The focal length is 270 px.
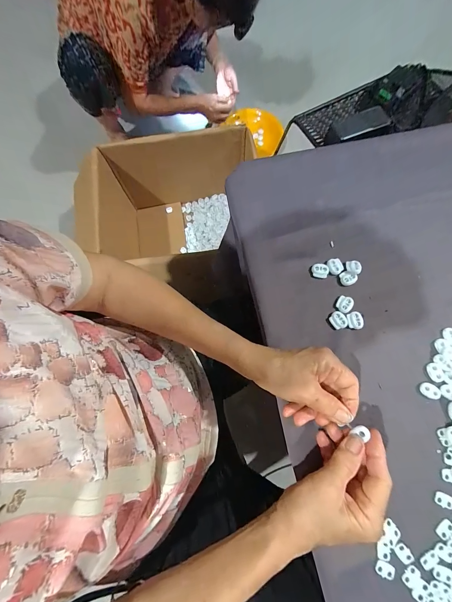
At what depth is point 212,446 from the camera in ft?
1.25

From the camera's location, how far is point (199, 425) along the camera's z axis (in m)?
0.34

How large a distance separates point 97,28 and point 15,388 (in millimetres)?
1061

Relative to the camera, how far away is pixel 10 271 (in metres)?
0.20

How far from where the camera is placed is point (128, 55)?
74.1 centimetres

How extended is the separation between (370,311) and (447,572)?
0.27m

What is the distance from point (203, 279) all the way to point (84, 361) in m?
0.41

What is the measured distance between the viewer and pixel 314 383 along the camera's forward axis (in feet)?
0.82

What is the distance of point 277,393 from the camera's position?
10.19 inches

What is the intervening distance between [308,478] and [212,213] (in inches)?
33.90

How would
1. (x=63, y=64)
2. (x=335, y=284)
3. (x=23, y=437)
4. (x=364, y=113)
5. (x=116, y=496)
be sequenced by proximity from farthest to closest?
(x=63, y=64), (x=364, y=113), (x=335, y=284), (x=116, y=496), (x=23, y=437)

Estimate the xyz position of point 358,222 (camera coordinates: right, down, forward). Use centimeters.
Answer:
(18.5, -10.9, 36.9)

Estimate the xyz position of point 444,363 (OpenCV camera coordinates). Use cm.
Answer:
(26.1, 7.4, 31.7)

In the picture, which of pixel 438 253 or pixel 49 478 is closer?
pixel 49 478

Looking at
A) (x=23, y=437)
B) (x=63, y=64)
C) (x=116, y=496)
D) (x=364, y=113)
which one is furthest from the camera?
(x=63, y=64)

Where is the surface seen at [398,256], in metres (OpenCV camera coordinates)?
(0.233, -0.060, 0.358)

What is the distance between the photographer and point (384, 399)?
309 mm

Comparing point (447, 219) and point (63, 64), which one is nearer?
point (447, 219)

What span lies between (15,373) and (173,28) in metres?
1.07

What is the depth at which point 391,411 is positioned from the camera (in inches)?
12.03

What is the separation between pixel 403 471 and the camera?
0.29m

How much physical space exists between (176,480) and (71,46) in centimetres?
95.5

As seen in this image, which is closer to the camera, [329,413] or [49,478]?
[49,478]
